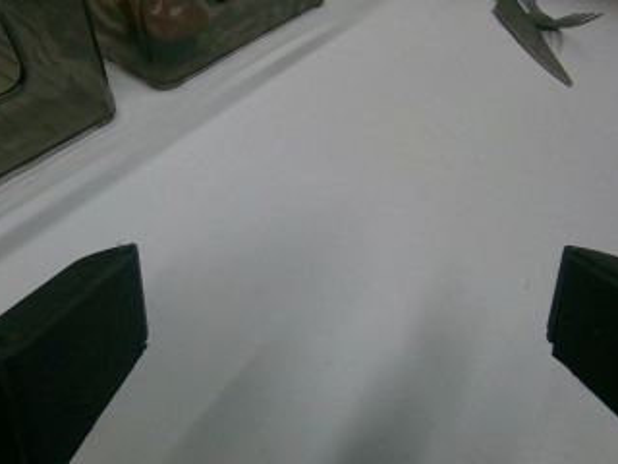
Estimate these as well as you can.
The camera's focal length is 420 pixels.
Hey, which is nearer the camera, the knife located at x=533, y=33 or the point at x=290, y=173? the point at x=290, y=173
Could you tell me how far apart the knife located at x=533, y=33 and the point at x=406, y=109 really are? 140 millimetres
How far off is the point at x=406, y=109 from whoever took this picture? 221 millimetres
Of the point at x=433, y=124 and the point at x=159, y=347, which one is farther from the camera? the point at x=433, y=124
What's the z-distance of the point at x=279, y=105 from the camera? 213 millimetres
